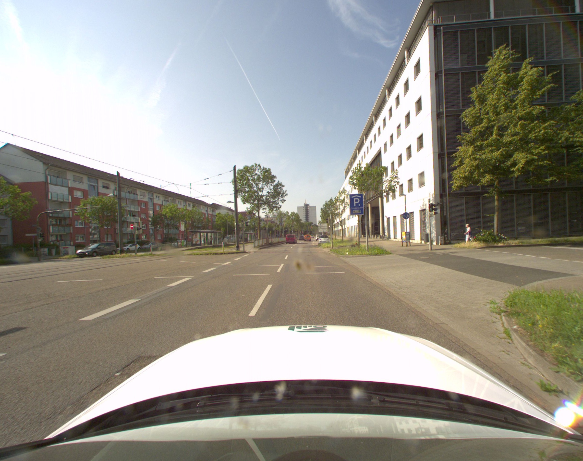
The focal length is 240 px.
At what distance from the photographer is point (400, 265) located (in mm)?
10417

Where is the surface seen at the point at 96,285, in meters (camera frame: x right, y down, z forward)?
(-6.40, 1.80, 8.19)

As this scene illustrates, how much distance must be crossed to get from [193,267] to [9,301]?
6600 mm

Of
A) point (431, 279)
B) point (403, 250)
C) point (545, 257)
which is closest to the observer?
point (431, 279)

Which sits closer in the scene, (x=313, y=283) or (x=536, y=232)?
(x=313, y=283)

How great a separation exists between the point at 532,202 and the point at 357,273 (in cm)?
2017

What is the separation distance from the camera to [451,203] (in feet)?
63.4

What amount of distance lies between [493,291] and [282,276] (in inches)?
251

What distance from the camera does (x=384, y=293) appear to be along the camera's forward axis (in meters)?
6.00

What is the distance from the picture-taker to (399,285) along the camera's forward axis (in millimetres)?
6902

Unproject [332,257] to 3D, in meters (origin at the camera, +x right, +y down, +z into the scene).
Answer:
(2.91, 1.90, 16.54)

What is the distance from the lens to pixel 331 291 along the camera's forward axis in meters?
6.40

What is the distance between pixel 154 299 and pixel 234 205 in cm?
1816

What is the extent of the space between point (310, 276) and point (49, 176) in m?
51.8

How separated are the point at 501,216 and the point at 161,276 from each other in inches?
972

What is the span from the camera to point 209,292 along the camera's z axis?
6797mm

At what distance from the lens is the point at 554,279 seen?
615 cm

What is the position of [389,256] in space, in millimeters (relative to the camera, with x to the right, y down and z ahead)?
(6162, 1590, 14499)

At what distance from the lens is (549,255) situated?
1022cm

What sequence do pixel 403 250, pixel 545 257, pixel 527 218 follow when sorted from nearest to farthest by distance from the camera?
pixel 545 257
pixel 403 250
pixel 527 218

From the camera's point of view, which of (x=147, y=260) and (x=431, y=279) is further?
(x=147, y=260)

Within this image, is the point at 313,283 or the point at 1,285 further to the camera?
the point at 1,285

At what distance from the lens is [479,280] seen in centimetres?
664
